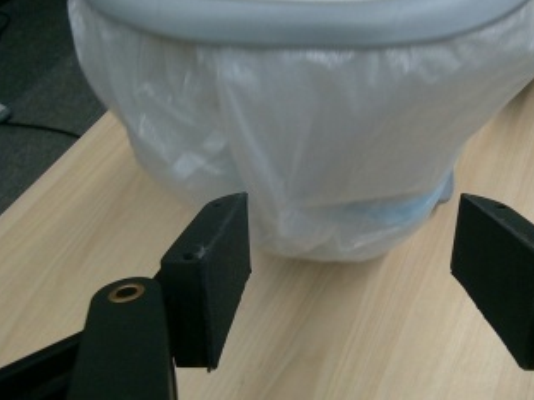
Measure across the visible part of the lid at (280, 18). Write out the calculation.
Real span ≈ 14.7 cm
Endpoints: (112, 18), (500, 18)
Span in pixels = 500 - 112 = 388 px
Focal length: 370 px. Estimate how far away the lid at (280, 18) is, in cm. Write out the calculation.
Depth = focal length · real span / span in pixels = 370 · 14.7 / 388 = 14.0 cm
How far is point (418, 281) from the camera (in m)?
0.332
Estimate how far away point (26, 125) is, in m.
1.355
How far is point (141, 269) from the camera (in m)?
0.348
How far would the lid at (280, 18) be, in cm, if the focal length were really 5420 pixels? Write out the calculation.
Depth = focal length · real span / span in pixels = 5420 · 14.7 / 388 = 205.3 cm
